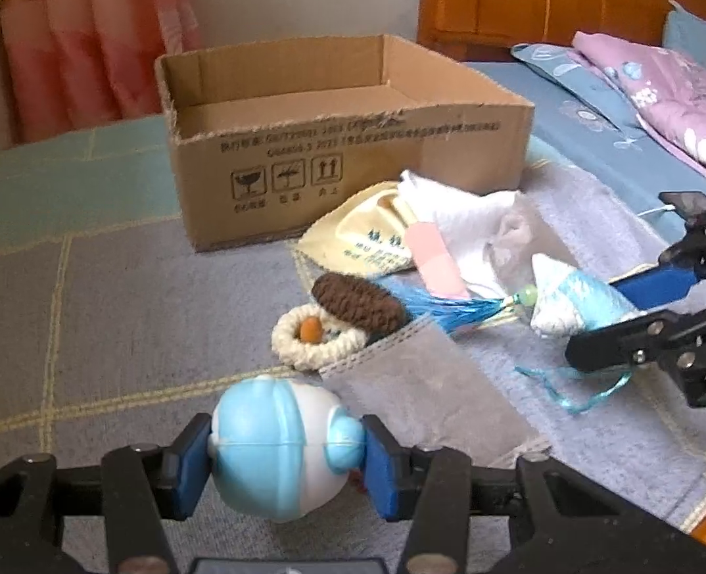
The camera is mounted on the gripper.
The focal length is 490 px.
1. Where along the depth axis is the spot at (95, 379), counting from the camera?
about 0.209 meters
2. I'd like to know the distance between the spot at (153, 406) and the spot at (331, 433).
about 0.111 meters
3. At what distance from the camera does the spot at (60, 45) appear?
about 0.554 meters
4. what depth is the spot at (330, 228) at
about 0.302 meters
